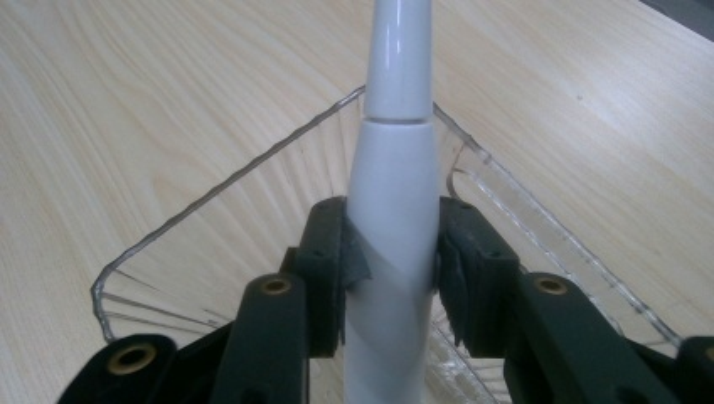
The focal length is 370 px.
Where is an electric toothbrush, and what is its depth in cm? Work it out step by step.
Location: (393, 169)
Endpoints: (347, 201), (438, 203)
Apparent size = √((438 − 347)² + (203 − 201)²) = 91 px
Actual size ≈ 2.2 cm
Depth = focal length × actual size ÷ apparent size = 370 × 2.2 ÷ 91 = 8.9 cm
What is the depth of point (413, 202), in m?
0.08
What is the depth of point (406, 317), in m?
0.09
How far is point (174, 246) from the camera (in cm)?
19.6
